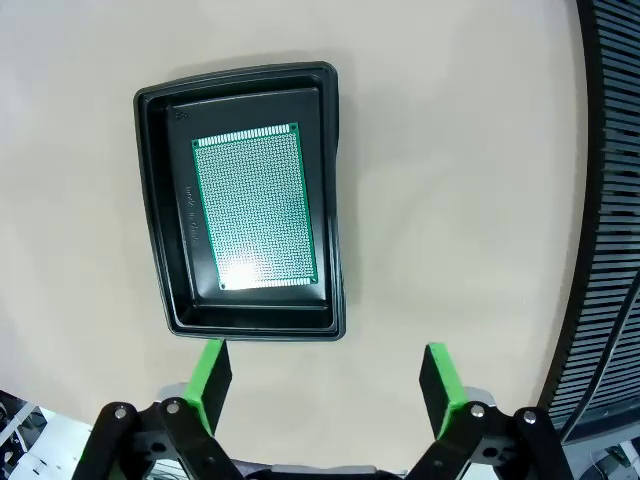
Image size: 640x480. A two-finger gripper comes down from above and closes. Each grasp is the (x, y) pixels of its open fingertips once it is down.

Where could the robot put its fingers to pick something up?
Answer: [[302, 213], [367, 200]]

